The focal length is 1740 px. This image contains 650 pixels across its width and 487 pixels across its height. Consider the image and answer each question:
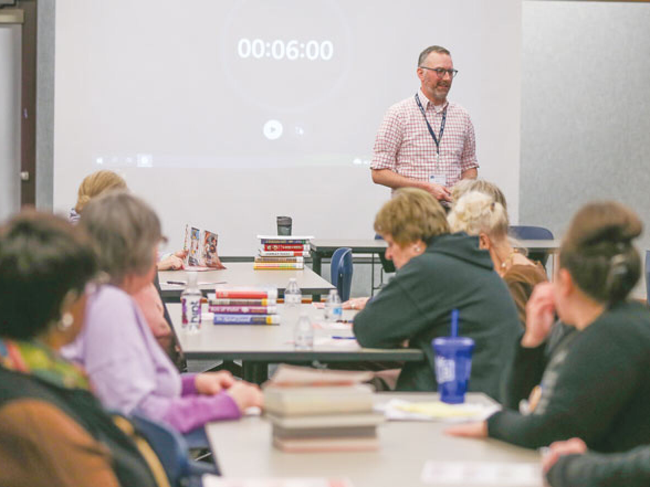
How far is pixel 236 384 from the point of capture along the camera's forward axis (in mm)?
4344

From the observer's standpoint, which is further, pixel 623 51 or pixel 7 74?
pixel 623 51

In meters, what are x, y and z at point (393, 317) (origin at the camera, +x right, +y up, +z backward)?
(0.22, -0.24, -5.61)

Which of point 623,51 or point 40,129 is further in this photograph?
point 623,51

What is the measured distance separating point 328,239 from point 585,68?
465cm

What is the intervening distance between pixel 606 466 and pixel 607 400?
0.45 metres

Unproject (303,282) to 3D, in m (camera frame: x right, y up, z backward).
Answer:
(-0.11, -0.20, -8.90)

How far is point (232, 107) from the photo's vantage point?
14407 millimetres

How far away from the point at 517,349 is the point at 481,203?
2338 millimetres

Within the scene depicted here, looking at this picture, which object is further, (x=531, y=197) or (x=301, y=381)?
(x=531, y=197)

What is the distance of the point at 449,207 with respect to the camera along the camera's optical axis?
11.3 m

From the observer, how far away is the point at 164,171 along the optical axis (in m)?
14.4

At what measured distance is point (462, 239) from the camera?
5816 millimetres

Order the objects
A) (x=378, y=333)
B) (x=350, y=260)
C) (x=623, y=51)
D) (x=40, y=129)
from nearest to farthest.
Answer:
(x=378, y=333), (x=350, y=260), (x=40, y=129), (x=623, y=51)

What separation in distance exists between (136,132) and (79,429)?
454 inches

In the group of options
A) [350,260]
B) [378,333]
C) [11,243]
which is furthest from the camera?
[350,260]

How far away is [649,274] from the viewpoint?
949 centimetres

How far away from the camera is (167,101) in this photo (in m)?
14.2

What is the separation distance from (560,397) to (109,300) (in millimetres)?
971

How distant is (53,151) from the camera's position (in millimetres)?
14353

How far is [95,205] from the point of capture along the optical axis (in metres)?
4.06

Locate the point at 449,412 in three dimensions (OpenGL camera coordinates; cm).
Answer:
(29, -39, -406)

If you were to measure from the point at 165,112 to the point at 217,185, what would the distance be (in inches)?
30.5
